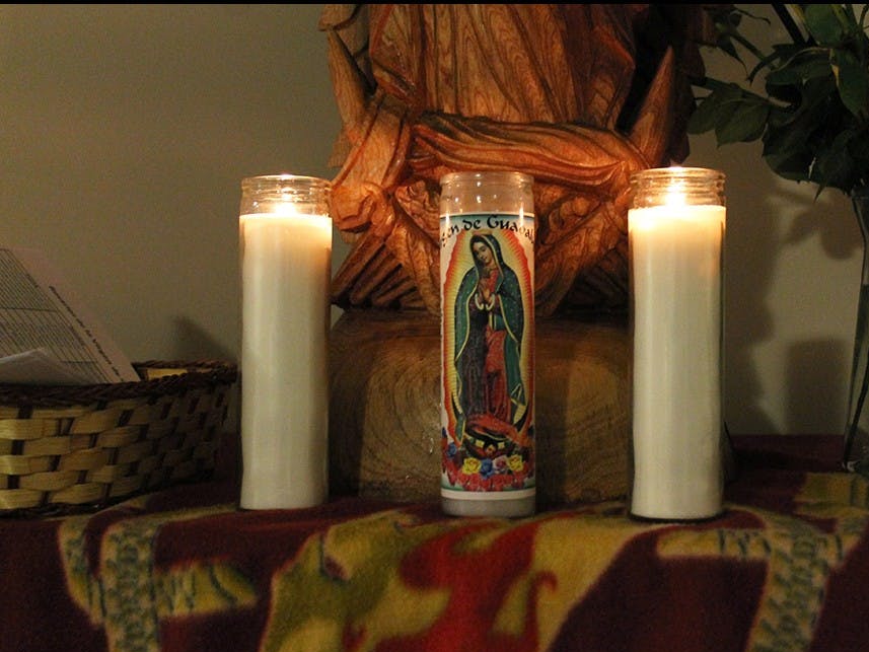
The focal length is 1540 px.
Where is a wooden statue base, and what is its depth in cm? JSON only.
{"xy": [413, 394], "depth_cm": 100.0}
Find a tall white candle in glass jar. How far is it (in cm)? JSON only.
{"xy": [676, 344], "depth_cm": 91.9}
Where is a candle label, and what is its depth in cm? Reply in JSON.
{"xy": [487, 354], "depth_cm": 93.4}
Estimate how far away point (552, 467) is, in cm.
98.4
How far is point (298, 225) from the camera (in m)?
0.964
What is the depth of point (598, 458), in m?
0.989
